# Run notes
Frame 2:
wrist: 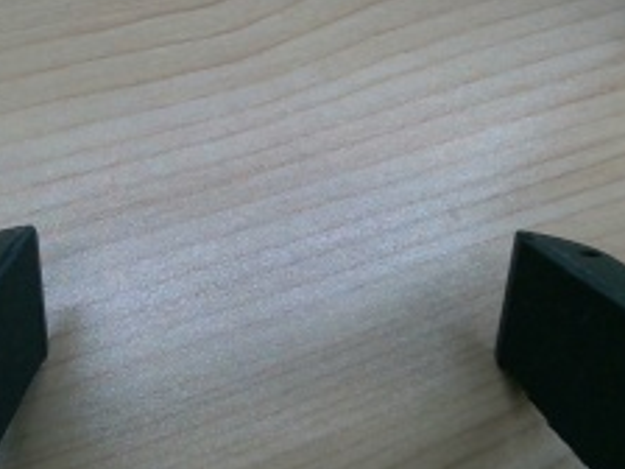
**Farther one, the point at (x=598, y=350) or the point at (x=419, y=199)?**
the point at (x=419, y=199)

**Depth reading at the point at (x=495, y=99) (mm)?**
138 mm

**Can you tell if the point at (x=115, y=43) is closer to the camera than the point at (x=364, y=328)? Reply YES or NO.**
NO

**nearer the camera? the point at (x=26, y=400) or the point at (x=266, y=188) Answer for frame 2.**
the point at (x=26, y=400)

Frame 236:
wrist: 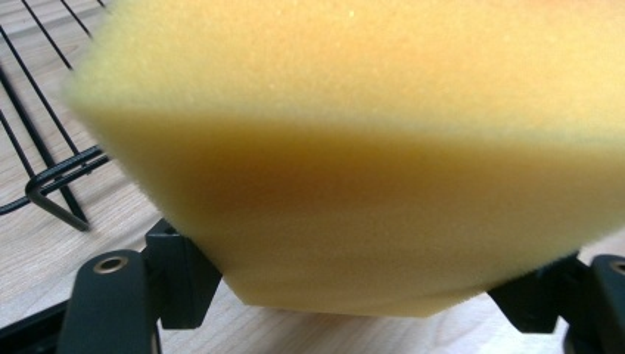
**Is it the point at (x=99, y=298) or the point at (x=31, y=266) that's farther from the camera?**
the point at (x=31, y=266)

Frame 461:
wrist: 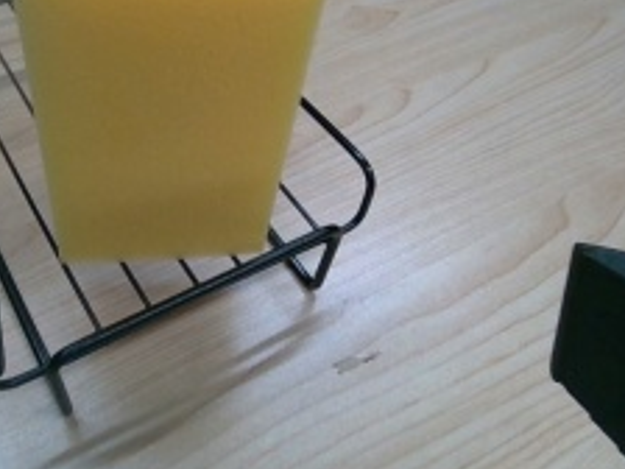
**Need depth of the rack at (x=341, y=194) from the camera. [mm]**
287 mm

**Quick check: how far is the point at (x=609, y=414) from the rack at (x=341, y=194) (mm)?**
204 mm

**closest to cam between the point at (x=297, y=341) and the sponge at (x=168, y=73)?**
the sponge at (x=168, y=73)

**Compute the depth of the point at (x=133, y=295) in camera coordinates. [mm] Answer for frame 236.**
57 mm

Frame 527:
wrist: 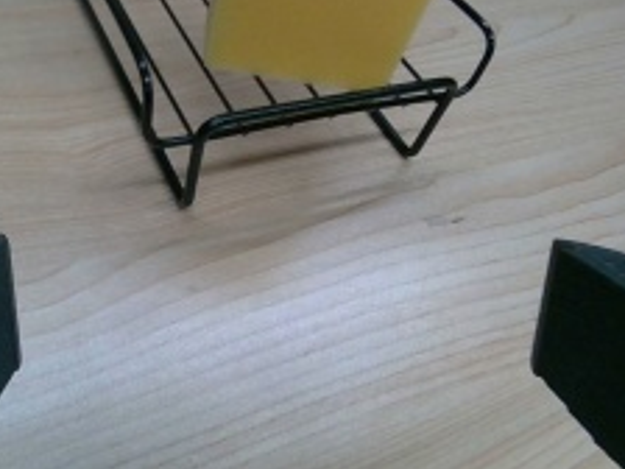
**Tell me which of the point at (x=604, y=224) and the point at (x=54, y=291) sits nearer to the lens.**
the point at (x=54, y=291)

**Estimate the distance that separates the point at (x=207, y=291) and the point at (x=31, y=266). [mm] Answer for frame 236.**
124 mm

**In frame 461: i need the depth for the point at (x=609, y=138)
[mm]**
353 mm

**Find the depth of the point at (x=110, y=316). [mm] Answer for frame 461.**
222 mm

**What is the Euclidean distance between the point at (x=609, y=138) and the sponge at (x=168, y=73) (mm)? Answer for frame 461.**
284 mm

